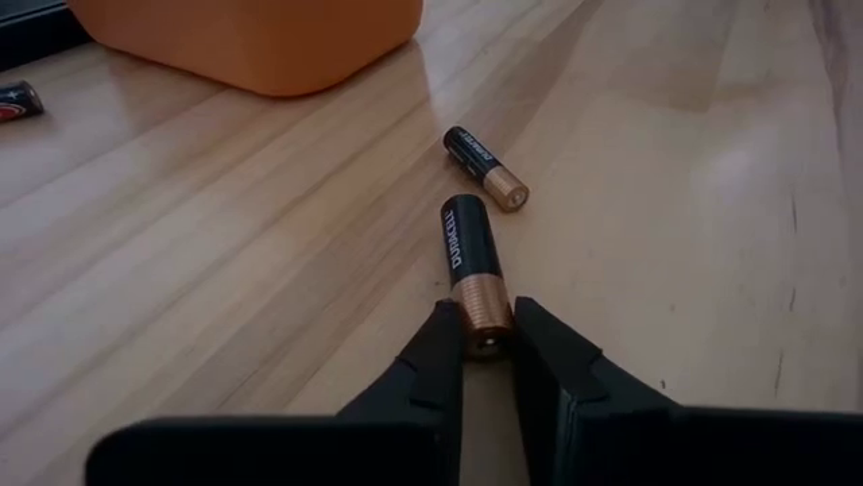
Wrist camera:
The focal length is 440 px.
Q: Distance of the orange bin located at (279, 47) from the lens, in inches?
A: Approximately 7 inches
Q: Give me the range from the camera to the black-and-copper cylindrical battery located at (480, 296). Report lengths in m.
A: Approximately 0.10 metres
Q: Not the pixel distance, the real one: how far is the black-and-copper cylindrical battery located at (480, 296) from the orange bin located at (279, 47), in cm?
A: Approximately 14 centimetres
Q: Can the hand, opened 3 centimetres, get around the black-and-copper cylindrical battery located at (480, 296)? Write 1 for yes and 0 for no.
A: 1
